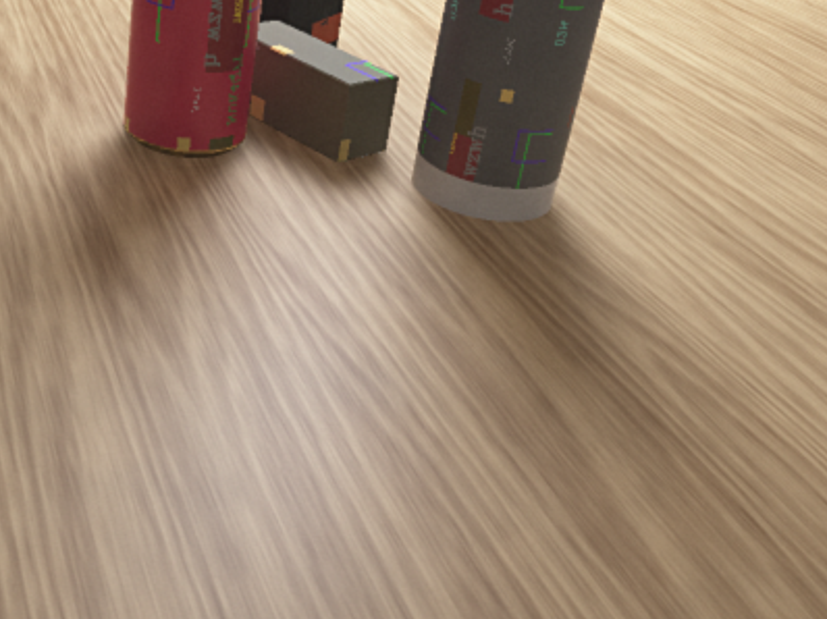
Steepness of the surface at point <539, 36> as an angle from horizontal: 90 deg
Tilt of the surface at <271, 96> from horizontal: 90 deg
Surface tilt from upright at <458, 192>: 0 deg
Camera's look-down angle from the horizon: 29 deg
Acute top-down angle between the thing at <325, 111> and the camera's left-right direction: 43 deg
